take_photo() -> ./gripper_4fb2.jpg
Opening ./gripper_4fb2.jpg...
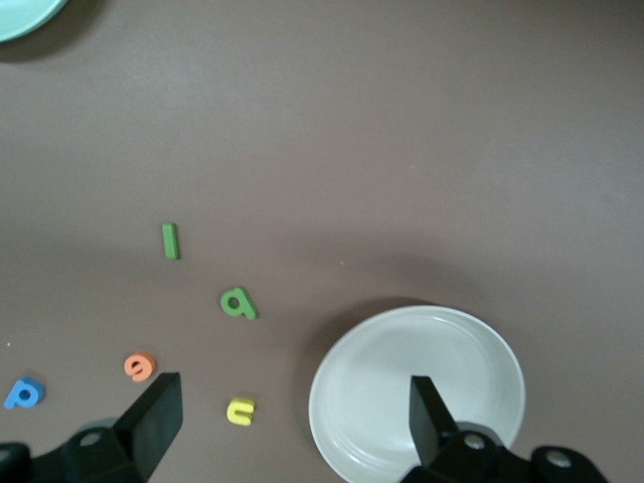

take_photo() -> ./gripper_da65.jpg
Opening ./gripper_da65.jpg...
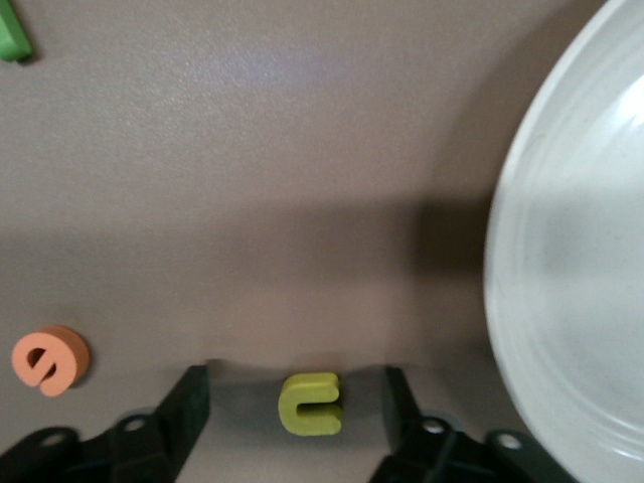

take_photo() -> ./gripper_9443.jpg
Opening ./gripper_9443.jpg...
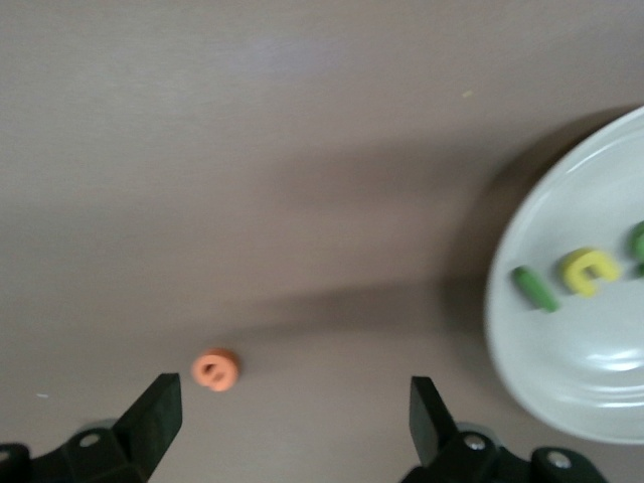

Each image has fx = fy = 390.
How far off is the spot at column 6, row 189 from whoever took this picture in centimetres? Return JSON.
{"answer_cm": 21.7}
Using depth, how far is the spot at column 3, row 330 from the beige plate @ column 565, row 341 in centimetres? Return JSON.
{"answer_cm": 34.9}
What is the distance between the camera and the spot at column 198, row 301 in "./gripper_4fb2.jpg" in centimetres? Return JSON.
{"answer_cm": 35.9}
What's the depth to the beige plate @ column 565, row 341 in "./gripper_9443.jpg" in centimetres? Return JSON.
{"answer_cm": 23.1}
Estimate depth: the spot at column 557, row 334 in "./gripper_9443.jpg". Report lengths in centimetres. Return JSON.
{"answer_cm": 23.0}
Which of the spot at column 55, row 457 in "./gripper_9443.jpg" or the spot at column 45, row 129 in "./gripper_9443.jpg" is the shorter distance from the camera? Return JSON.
{"answer": "spot at column 55, row 457 in \"./gripper_9443.jpg\""}
